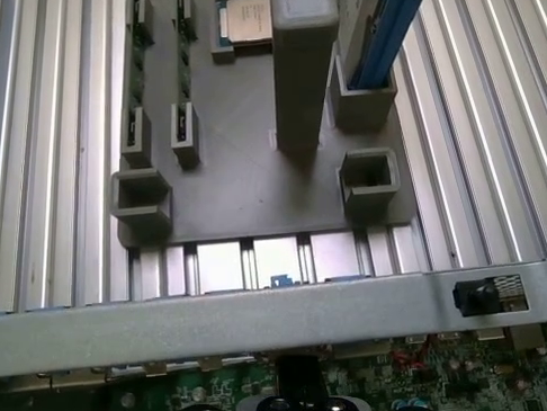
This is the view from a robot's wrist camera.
[request] Okay, the point at (43,278) versus the point at (319,97): which one's closer to the camera?
[reply] point at (319,97)
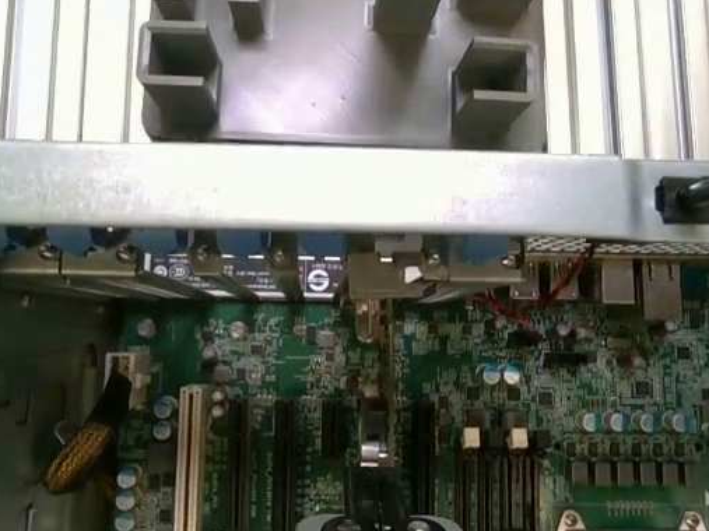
[request] Okay, the point at (523,85) versus the point at (136,183): which one's closer to the camera?
[reply] point at (136,183)
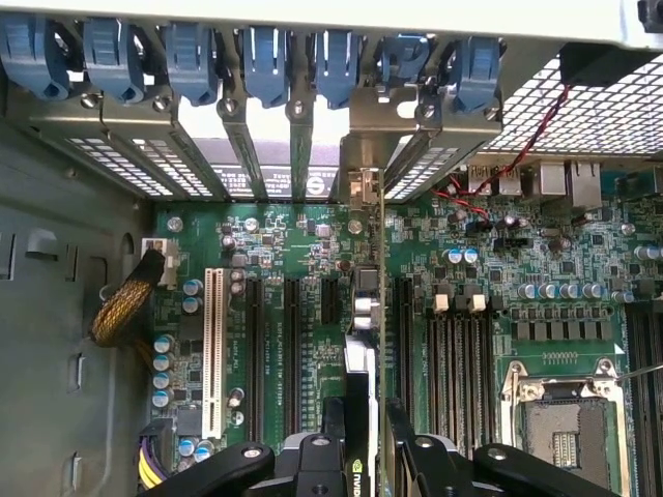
[request] Okay, the point at (628,434) versus the point at (155,109): which one's closer to the camera?
[reply] point at (155,109)
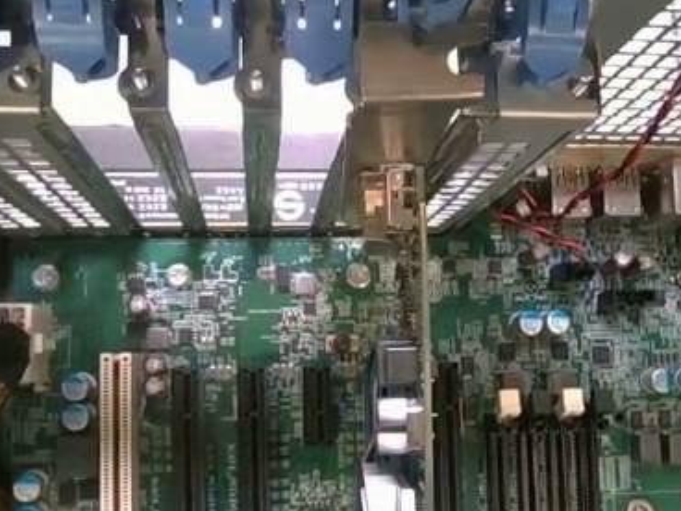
[request] Okay, the point at (211,121) versus the point at (47,497): which one's closer to the camera?
[reply] point at (211,121)
